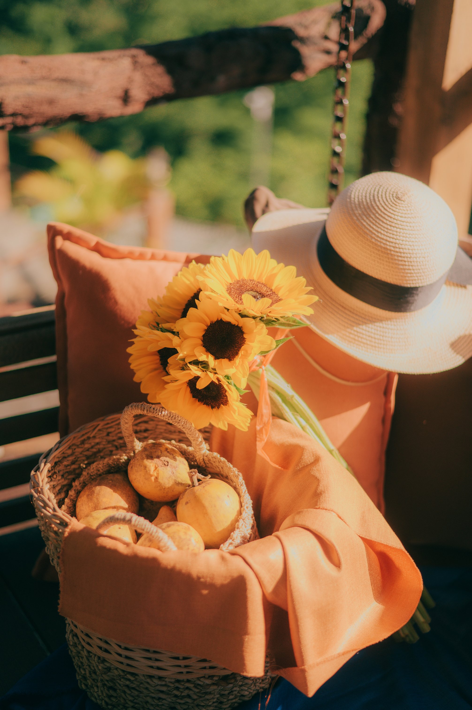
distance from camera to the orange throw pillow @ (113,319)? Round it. Somewhere near 83 cm.
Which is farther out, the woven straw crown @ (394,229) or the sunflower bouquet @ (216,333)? It's the woven straw crown.
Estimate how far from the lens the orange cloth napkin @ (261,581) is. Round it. It's 62 cm away.
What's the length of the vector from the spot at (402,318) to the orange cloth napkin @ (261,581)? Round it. roughly 40 cm
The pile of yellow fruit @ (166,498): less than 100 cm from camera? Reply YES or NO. YES
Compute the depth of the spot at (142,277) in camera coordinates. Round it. 85 cm from the camera.
